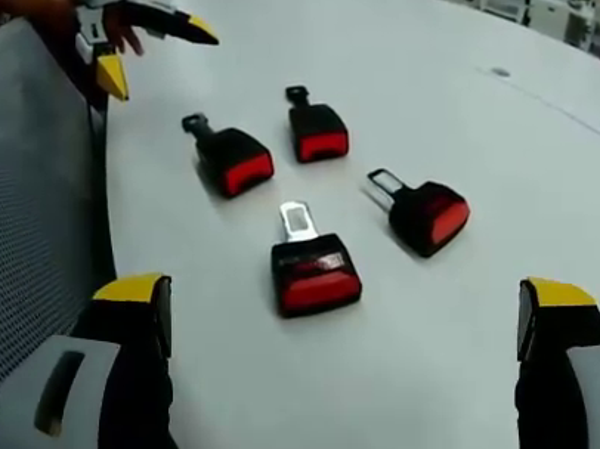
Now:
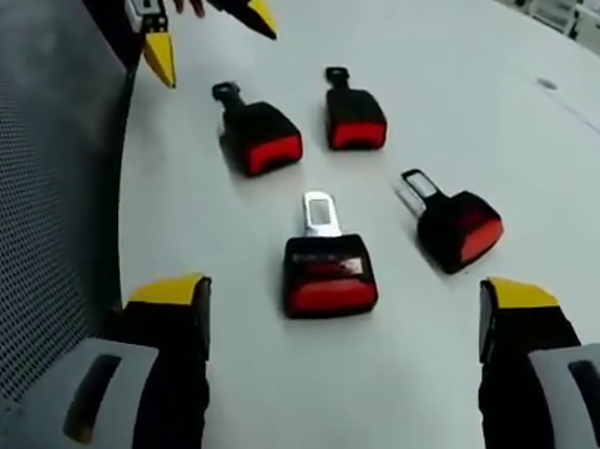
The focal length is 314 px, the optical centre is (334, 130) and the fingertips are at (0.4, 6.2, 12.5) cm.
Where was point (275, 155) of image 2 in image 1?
[249, 175]
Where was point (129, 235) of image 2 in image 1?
[124, 267]
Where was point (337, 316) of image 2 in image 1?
[327, 310]
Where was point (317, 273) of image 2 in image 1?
[303, 273]
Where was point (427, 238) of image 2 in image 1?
[400, 229]
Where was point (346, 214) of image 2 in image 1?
[321, 218]
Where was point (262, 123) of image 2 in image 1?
[232, 147]
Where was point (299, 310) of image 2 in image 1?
[291, 310]
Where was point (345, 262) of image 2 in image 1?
[326, 259]
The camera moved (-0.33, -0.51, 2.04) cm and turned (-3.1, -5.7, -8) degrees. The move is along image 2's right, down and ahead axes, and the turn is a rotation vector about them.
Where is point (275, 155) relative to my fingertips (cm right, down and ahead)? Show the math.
In image 1: (249, 175)
Lens distortion: small
Without the rotation = (249, 175) rotated by (3.1, 5.7, 8) degrees = (278, 147)
Shift in y = 147 − 155 = -8 px, too small to triangulate
Estimated depth ≈ 24.1 cm
Right of the camera = (x − centre x) × depth ÷ focal length = (275 − 334) × 24.1 ÷ 314 = -4.5 cm
Down from the camera = (y − centre y) × depth ÷ focal length = (155 − 130) × 24.1 ÷ 314 = 1.9 cm
Offset = (right, down, depth) − fingertips = (-4.5, 1.9, 24.1) − (0.4, 6.2, 12.5) = (-4.9, -4.3, 11.6) cm
Would the fingertips close on that exact spot? no
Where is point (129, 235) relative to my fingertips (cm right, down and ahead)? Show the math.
In image 1: (124, 267)
Lens distortion: too large to triangulate
Estimated depth ≈ 18.4 cm
Right of the camera ≈ -15.0 cm
Down from the camera ≈ 7.7 cm
Offset = (right, down, depth) − fingertips = (-15.0, 7.7, 18.4) − (0.4, 6.2, 12.5) = (-15.4, 1.5, 5.9) cm
Would the fingertips close on that exact spot? no
